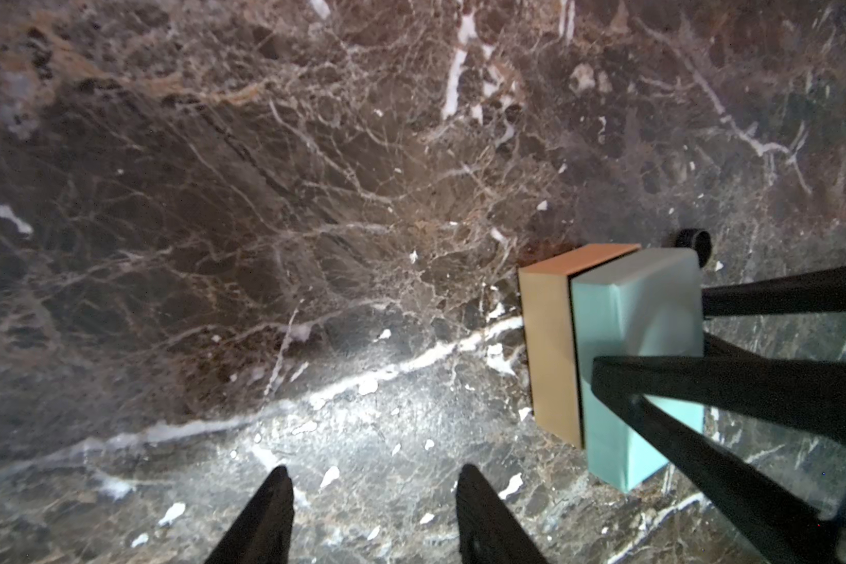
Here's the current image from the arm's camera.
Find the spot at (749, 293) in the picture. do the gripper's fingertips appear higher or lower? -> Lower
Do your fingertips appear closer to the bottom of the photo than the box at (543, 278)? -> Yes
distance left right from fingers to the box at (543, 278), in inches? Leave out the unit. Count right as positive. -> +2.9
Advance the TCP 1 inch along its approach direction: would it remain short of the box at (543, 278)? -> Yes
